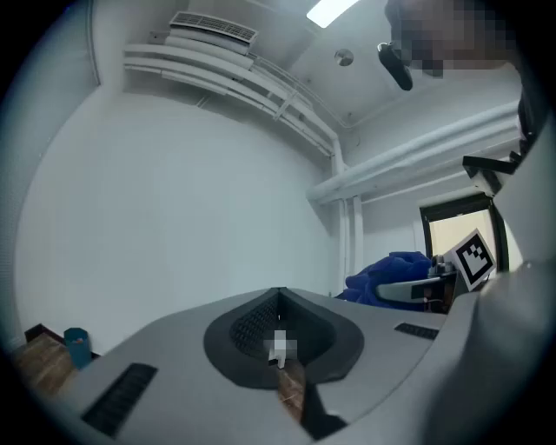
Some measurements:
**Question:** the depth at the cloth at x=390, y=275 in millimeters?
**Answer:** 165

**Question:** Estimate the camera's range to the point at x=325, y=222. (Unit: millimeters)
**Answer:** 1805

**Question:** What's the distance to the point at x=184, y=232 from the camera position in millimeters?
**Answer:** 881

**Question:** The point at x=386, y=136 and the point at x=390, y=150: which one is nearer to the camera?
**Answer:** point at x=390, y=150

